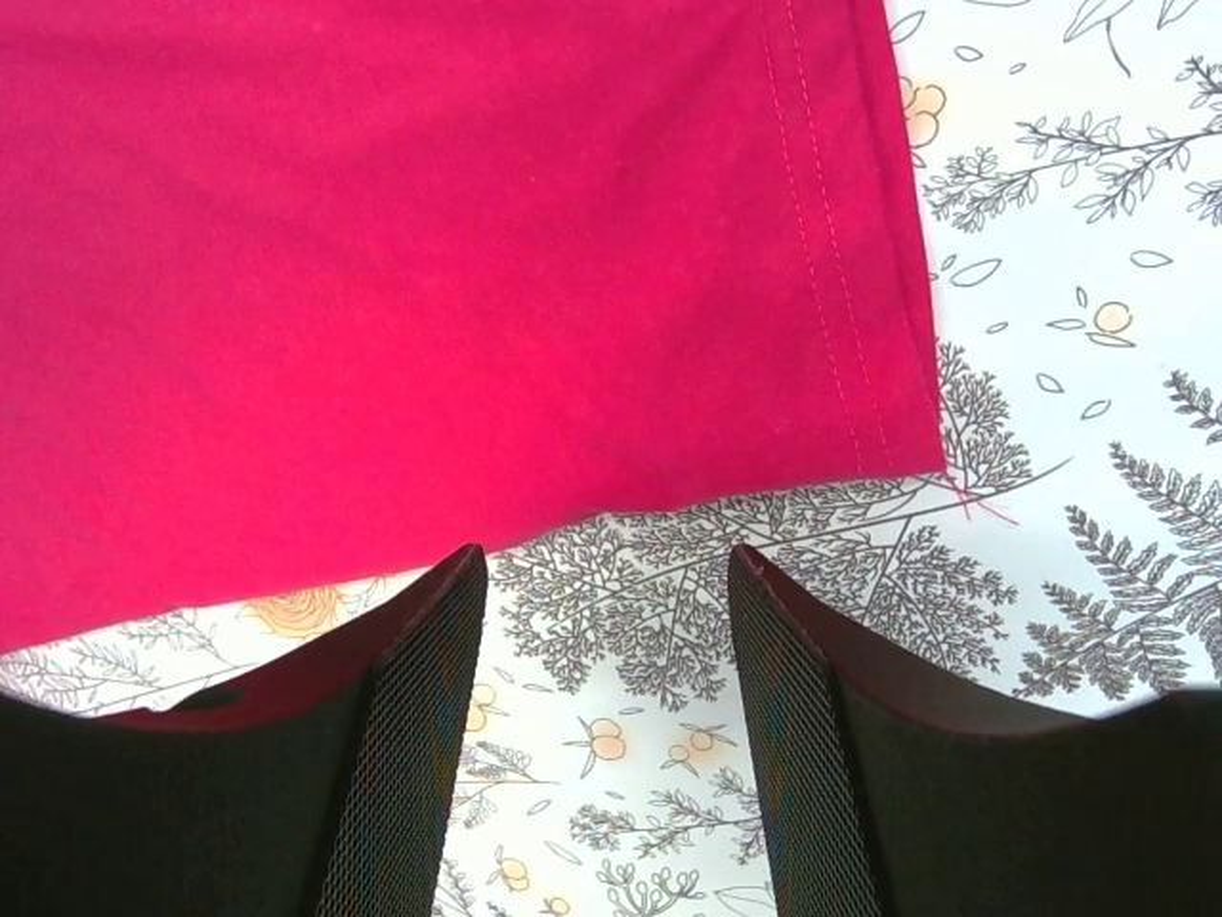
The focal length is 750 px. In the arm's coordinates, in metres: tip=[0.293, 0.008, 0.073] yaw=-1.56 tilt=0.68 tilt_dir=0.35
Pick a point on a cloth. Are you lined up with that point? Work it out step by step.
Cloth: pixel (379, 285)
Going straight down, the gripper lands at: (665, 485)
Offset right in the image ≈ -0.083 m
Offset up in the image ≈ 0.053 m
Image right, in the arm's axes = (cos(yaw), sin(yaw)) = (cos(-1.56), sin(-1.56)) = (0.011, -1.000)
Image up, in the arm's axes = (-sin(yaw), cos(yaw)) = (1.000, 0.011)
Move = offset right × image right + offset up × image up = -0.083 × (0.011, -1.000) + 0.053 × (1.000, 0.011) = (0.052, 0.084) m
Goal = tip + move = (0.293, 0.008) + (0.052, 0.084) = (0.345, 0.092) m
Length of the move = √(0.052² + 0.084²) = 0.099 m
Lined up (within 0.02 m)? 0.099 ≥ 0.02, so no
